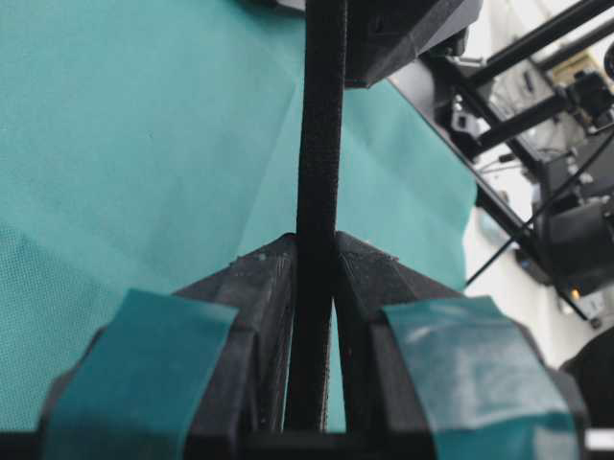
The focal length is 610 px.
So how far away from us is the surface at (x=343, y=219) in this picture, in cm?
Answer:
43.0 cm.
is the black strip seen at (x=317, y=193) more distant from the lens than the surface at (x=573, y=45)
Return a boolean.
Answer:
False
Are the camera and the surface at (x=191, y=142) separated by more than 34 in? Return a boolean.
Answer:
False
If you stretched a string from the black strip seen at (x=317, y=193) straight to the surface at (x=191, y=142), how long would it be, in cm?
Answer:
21.8 cm.
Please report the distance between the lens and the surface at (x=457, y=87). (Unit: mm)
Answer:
725 mm.
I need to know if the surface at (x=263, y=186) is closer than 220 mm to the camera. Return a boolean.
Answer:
False
